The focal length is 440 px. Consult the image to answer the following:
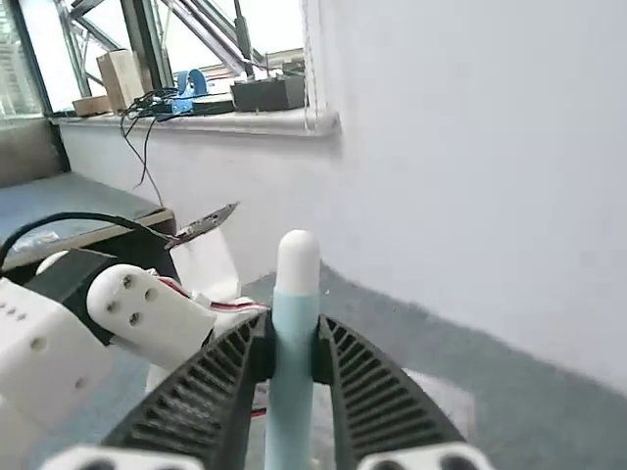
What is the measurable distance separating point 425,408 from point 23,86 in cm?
234.4

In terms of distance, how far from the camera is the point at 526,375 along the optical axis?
1.573 feet

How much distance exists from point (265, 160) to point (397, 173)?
29.8 cm

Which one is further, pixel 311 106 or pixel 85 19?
pixel 85 19

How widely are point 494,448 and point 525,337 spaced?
154 mm

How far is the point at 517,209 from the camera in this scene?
0.472 metres

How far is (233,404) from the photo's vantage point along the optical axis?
0.091m

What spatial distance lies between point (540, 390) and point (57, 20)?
7.126ft

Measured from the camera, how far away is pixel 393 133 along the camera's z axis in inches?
22.04

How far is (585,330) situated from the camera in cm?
45.9

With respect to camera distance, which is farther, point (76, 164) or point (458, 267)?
point (76, 164)

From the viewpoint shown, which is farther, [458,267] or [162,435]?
[458,267]

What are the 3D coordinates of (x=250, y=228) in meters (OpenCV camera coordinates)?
(-0.149, -0.014, 0.919)

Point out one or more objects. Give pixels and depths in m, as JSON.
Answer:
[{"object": "pen", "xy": [295, 265], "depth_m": 0.123}]

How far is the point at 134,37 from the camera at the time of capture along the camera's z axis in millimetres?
1214

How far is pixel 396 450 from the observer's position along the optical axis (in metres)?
0.079

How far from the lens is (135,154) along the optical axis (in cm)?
125.8

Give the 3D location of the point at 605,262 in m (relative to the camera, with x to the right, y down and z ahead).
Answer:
(0.271, 0.026, 0.423)
